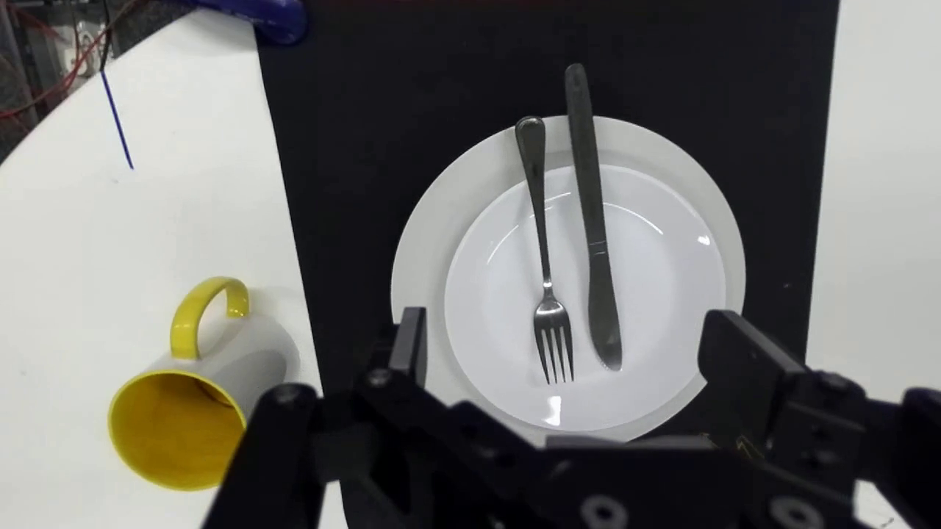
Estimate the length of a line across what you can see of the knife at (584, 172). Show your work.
Real size ≈ 20.5 cm
Edges: (571, 64), (609, 368)
Apparent size = √((609 - 571)² + (368 - 64)²) = 306 px
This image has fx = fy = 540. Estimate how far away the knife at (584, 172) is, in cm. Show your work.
Depth = focal length × real size / apparent size = 540 × 20.5 / 306 = 36.2 cm
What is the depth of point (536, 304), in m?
0.375
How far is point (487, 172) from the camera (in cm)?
34.5
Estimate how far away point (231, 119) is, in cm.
35.8
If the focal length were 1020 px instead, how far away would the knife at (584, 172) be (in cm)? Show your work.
Depth = focal length × real size / apparent size = 1020 × 20.5 / 306 = 68.3 cm
